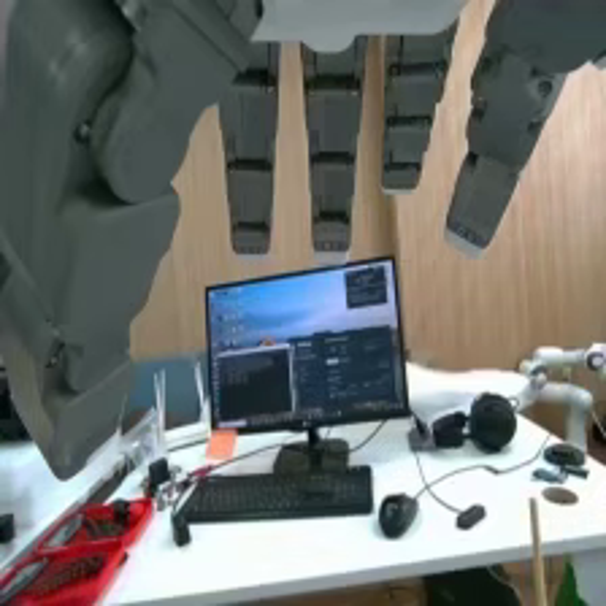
**Question:** Please report the distance between the lens and the mouse located at (399, 512).
**Answer:** Approx. 27.3in

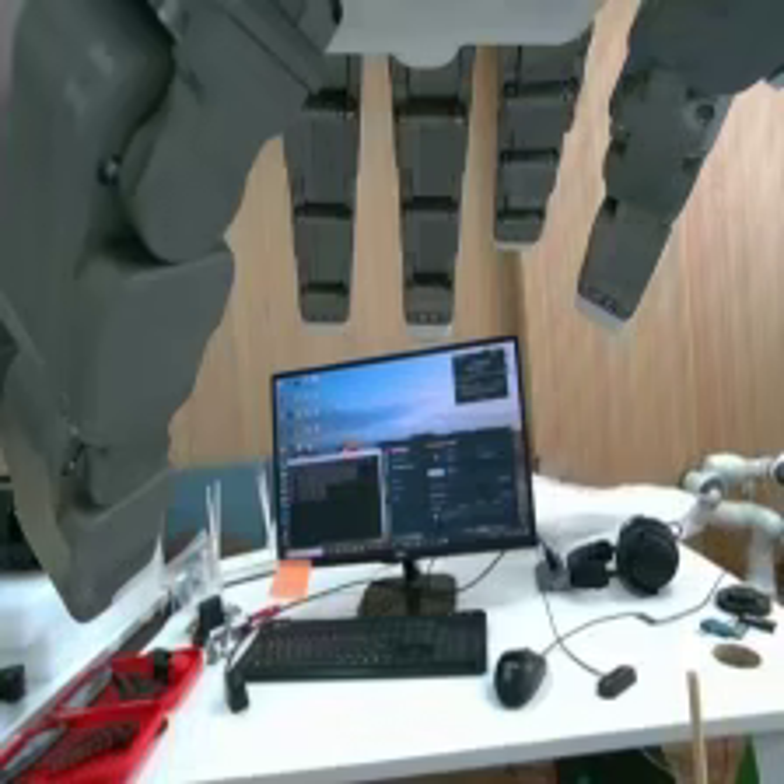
**Question:** Please report the distance between the lens and the monitor.
**Answer:** Approx. 39.4in

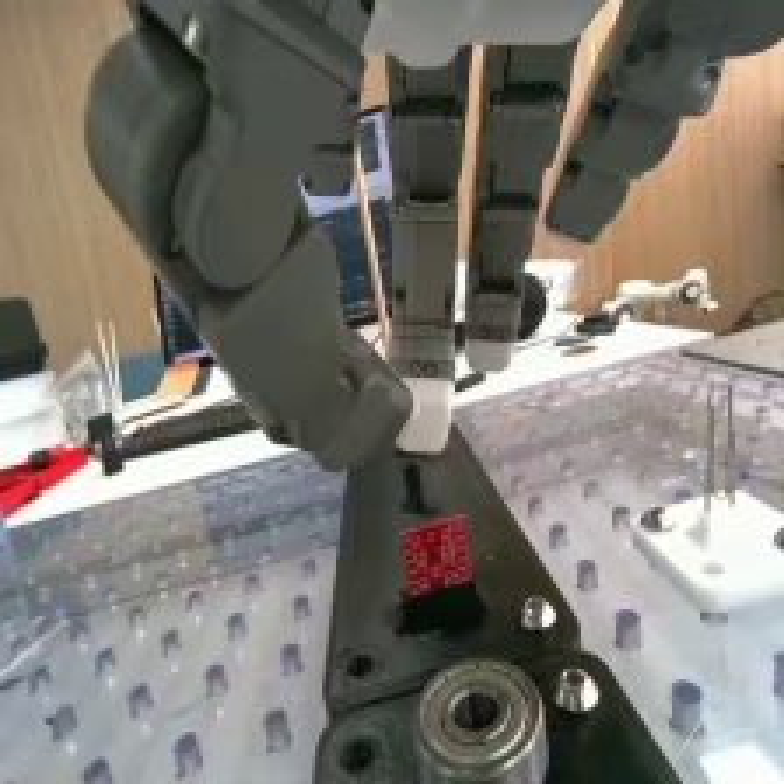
**Question:** Please report the distance between the lens and the small red pcb board.
**Answer:** Approx. 5.6in

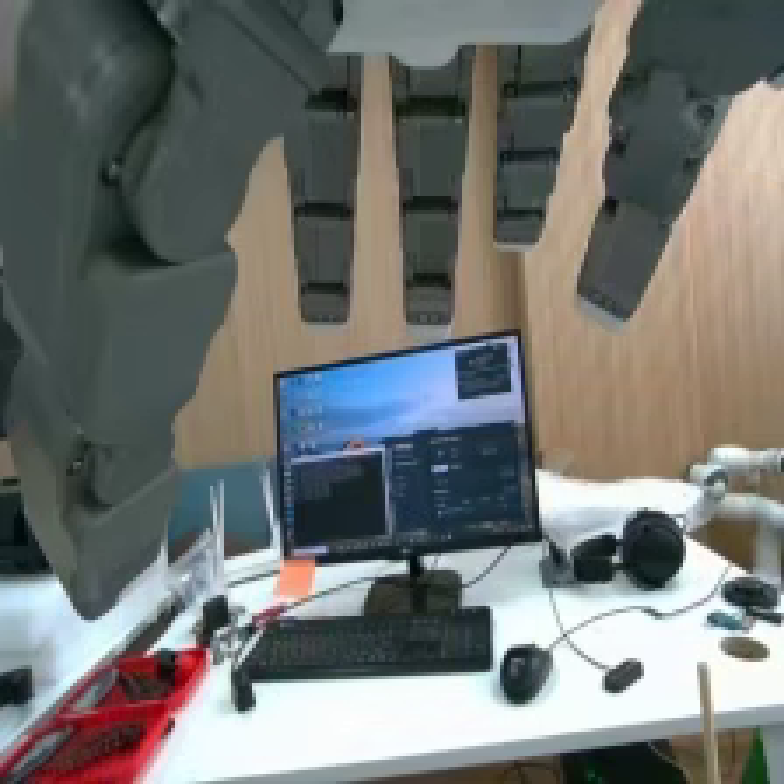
**Question:** Please report the distance between the lens and the black keyboard.
**Answer:** Approx. 34.0in

